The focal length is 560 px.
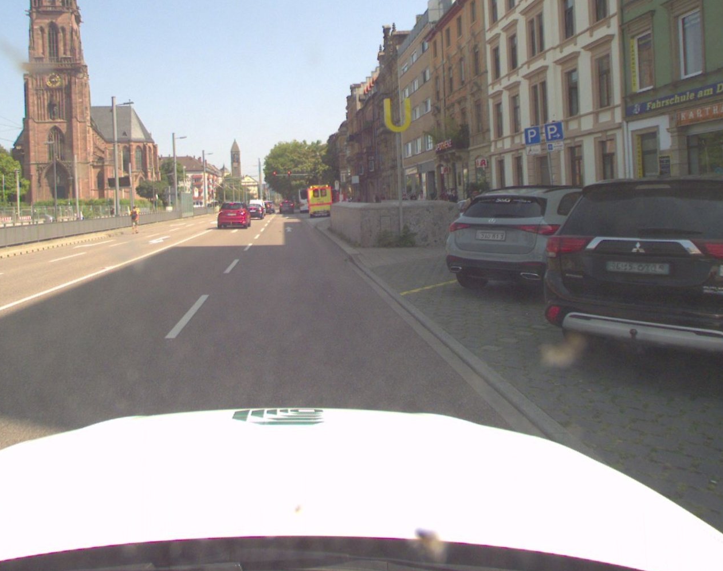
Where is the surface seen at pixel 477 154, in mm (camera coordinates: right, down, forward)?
(7634, -8944, 38881)

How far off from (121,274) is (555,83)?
77.3ft

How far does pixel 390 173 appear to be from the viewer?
6879 cm

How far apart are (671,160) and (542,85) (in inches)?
399

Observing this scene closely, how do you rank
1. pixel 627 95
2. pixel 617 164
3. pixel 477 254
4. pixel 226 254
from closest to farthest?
pixel 477 254
pixel 226 254
pixel 627 95
pixel 617 164

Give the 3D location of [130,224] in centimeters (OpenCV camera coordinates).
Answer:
(-1626, -409, 3667)

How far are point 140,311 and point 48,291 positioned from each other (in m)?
2.87

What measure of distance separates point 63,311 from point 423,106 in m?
48.9

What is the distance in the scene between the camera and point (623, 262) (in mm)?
4869

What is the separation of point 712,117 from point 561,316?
17.0 m

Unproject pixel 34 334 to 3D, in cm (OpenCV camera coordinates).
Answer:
(-391, 60, 624)

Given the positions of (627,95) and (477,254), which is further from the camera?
(627,95)

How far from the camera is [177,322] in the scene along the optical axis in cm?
695

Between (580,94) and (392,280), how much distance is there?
19728mm

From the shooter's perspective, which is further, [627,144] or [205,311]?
[627,144]

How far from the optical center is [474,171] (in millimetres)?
39999

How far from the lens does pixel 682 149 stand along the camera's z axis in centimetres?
2042

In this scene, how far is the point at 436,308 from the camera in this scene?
7943 millimetres

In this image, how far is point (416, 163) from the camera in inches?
2226

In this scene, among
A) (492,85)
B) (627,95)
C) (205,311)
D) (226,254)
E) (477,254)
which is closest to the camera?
(205,311)

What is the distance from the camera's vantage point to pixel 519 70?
31682mm

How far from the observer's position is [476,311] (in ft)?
25.7

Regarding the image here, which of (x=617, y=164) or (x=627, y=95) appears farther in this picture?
(x=617, y=164)
